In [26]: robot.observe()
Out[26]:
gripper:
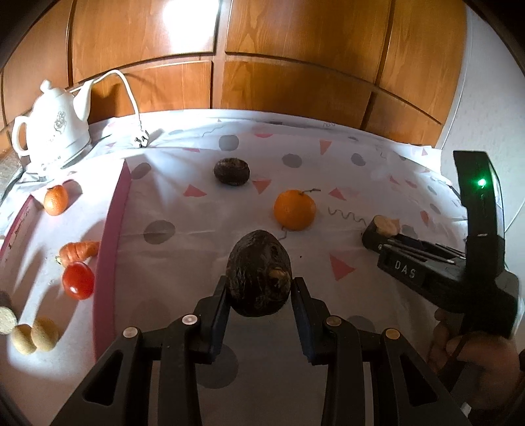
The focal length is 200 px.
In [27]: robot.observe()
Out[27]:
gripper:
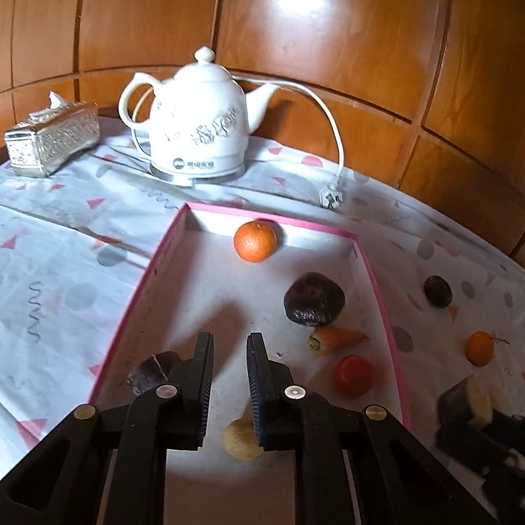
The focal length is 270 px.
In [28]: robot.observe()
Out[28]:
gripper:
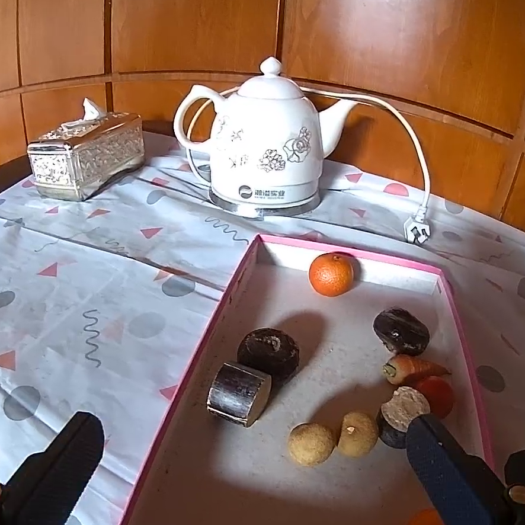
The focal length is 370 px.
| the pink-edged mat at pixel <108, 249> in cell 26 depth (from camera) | 4.8 inches. |
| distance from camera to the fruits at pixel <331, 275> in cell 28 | 11.9 inches. |
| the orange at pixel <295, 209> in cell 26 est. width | 1.6 inches. |
